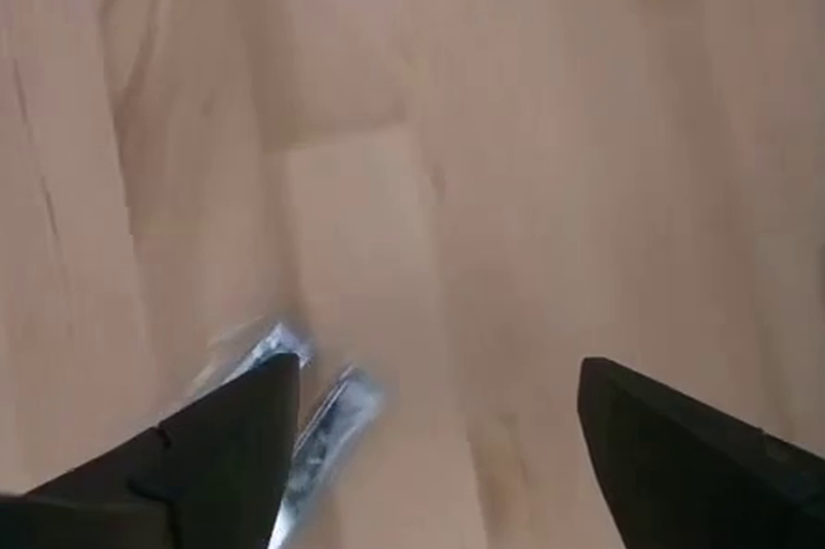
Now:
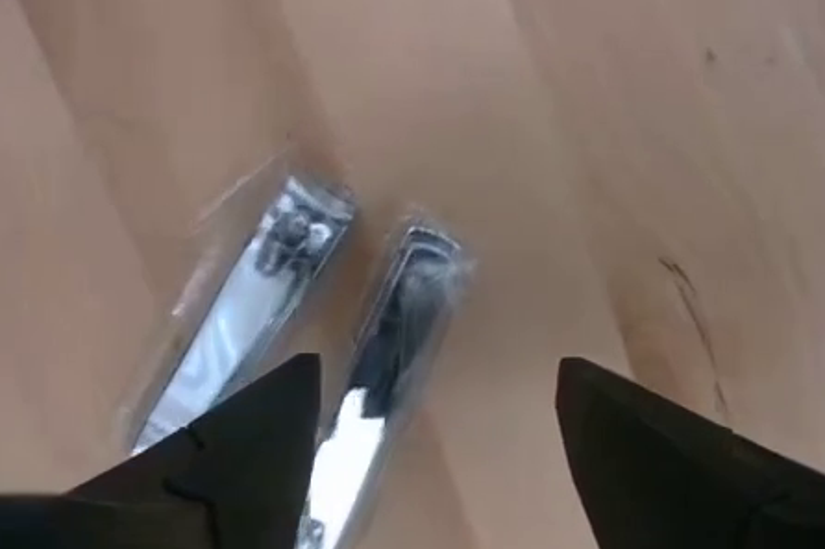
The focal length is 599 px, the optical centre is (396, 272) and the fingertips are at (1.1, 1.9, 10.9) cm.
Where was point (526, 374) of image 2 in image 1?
[411, 480]
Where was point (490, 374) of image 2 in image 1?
[386, 476]
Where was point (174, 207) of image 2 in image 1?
[191, 333]
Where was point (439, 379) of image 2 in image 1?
[351, 477]
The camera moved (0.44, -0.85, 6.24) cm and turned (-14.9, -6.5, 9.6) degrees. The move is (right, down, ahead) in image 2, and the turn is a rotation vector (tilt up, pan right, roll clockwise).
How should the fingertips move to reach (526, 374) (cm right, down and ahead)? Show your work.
In image 1: (411, 480)
Lens distortion: small
Corrected for the turn = (411, 480) rotated by (14.9, 6.5, -9.6) degrees = (497, 308)
Shift in y = 308 - 374 = -66 px
Pixels from centre = 308 - 272 = 36 px
Depth = (focal length * move down - pixels from centre * move ahead) / shift = (599 * (-0.85) - 36 * 6.24) / (-66) = (-509.15 - 224.64) / (-66) = -733.79 / (-66) = 11.1 cm
Right of the camera = (x - centre x) * depth / focal length = (526 - 396) * 11.1 / 599 = 2.4 cm
Down from the camera = (y - centre y) * depth / focal length = (374 - 272) * 11.1 / 599 = 1.9 cm
From the fingertips = (right, down, depth) - fingertips = (2.4, 1.9, 11.1) - (1.1, 1.9, 10.9) = (1.3, 0.0, 0.2) cm
Is that point where the fingertips would close? yes
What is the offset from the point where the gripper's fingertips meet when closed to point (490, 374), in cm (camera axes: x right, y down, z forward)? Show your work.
In image 1: (386, 476)
Lens distortion: small
Corrected for the turn = (386, 476) rotated by (14.9, 6.5, -9.6) degrees = (473, 308)
Shift in y = 308 - 374 = -66 px
Pixels from centre = 308 - 272 = 36 px
Depth = (focal length * move down - pixels from centre * move ahead) / shift = (599 * (-0.85) - 36 * 6.24) / (-66) = (-509.15 - 224.64) / (-66) = -733.79 / (-66) = 11.1 cm
Right of the camera = (x - centre x) * depth / focal length = (490 - 396) * 11.1 / 599 = 1.7 cm
Down from the camera = (y - centre y) * depth / focal length = (374 - 272) * 11.1 / 599 = 1.9 cm
From the fingertips = (right, down, depth) - fingertips = (1.7, 1.9, 11.1) - (1.1, 1.9, 10.9) = (0.6, 0.0, 0.2) cm
Is that point where the fingertips would close? yes
